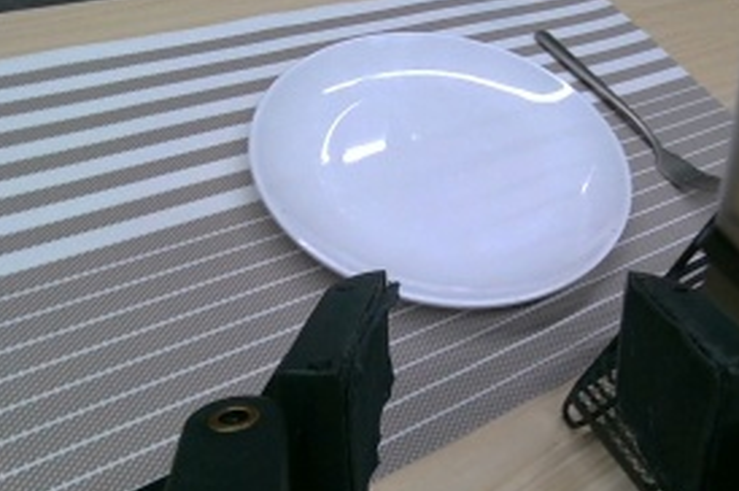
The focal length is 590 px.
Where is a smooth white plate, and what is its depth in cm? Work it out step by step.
Location: (440, 168)
Opposite edges: (262, 102), (618, 235)
Apparent size = √((618 - 262)² + (235 - 102)²) = 380 px
Actual size ≈ 19.7 cm
Depth = focal length · actual size / apparent size = 590 · 19.7 / 380 = 30.6 cm
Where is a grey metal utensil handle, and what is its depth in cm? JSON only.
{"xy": [543, 39], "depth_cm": 40.8}
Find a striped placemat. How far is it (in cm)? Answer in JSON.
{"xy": [130, 287], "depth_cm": 25.4}
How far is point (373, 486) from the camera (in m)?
0.225
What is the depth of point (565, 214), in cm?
31.1
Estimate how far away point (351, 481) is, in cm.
7.8
